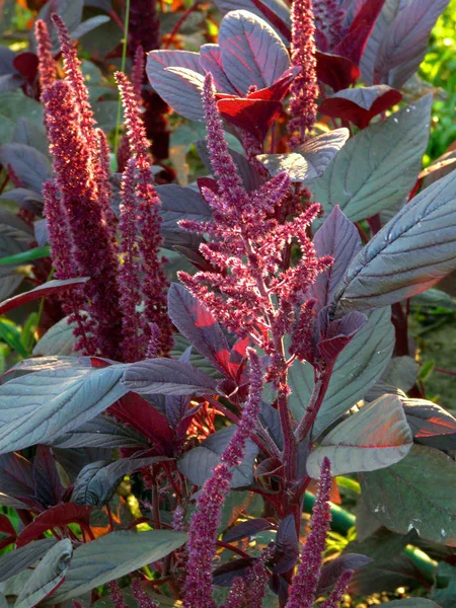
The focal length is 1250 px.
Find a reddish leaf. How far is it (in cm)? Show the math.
Pixel: (199, 327)
Endpoints: (170, 287), (230, 376)
Apparent size = √((230 - 170)² + (376 - 287)²) = 107 px
True size ≈ 8.8 cm
Depth = focal length · true size / apparent size = 1250 · 8.8 / 107 = 102.8 cm
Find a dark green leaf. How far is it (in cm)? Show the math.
Pixel: (115, 559)
Endpoints: (48, 602), (181, 532)
Apparent size = √((181 - 48)² + (602 - 532)²) = 150 px
True size ≈ 11.6 cm
Depth = focal length · true size / apparent size = 1250 · 11.6 / 150 = 96.7 cm
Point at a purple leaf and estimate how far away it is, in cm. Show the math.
Pixel: (339, 250)
Endpoints: (321, 307), (337, 205)
Apparent size = √((337 - 321)² + (307 - 205)²) = 103 px
True size ≈ 8.7 cm
Depth = focal length · true size / apparent size = 1250 · 8.7 / 103 = 105.6 cm
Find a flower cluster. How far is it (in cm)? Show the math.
Pixel: (97, 218)
Endpoints: (55, 14), (131, 358)
Apparent size = √((131 - 55)² + (358 - 14)²) = 352 px
True size ≈ 30.8 cm
Depth = focal length · true size / apparent size = 1250 · 30.8 / 352 = 109.4 cm
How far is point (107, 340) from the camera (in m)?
1.14
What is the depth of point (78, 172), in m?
1.08
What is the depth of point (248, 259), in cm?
94.1
